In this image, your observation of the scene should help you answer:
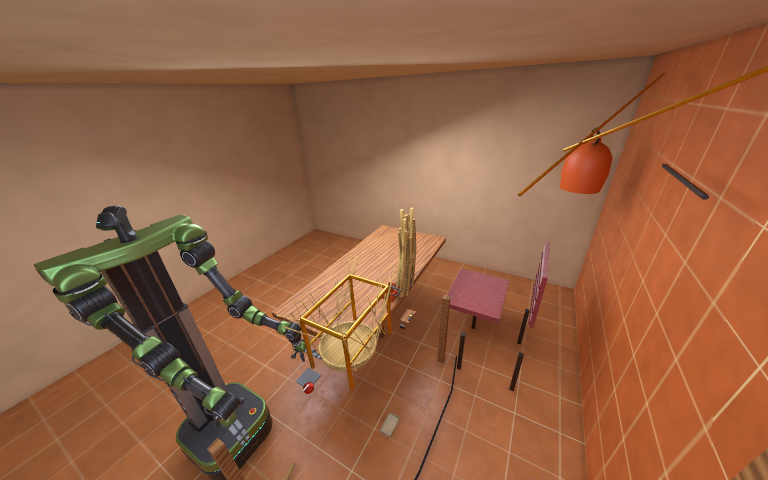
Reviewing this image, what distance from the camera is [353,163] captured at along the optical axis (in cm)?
418.5

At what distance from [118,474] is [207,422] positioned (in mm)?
684

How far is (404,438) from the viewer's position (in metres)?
2.01

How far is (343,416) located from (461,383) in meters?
1.01

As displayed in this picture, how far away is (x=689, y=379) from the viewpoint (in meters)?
1.04

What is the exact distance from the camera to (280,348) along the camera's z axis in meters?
2.78

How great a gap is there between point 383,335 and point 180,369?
197.3cm

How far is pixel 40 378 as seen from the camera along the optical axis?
2.46 meters

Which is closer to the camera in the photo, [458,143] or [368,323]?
[368,323]

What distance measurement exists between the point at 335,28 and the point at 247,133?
11.158 feet

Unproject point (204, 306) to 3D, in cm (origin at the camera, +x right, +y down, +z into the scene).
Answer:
(-220.5, 81.7, 339.6)

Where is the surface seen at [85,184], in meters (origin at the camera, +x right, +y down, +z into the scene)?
(-2.669, -0.496, 2.472)

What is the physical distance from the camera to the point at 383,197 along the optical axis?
418.5 centimetres

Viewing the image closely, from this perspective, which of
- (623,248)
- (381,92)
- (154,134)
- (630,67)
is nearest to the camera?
(623,248)

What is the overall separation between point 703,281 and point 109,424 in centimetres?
381.7

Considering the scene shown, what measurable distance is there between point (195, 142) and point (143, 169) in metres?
0.61

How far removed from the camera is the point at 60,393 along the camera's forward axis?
244.0cm

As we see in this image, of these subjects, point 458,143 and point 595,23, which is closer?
point 595,23

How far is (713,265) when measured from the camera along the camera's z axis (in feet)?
3.42

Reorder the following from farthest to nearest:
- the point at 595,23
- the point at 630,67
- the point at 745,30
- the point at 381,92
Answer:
the point at 381,92
the point at 630,67
the point at 745,30
the point at 595,23

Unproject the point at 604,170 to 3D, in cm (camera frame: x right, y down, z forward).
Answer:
(165.6, -52.2, 207.7)

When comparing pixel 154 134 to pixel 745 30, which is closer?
pixel 745 30

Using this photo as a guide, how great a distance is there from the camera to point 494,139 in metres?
3.11
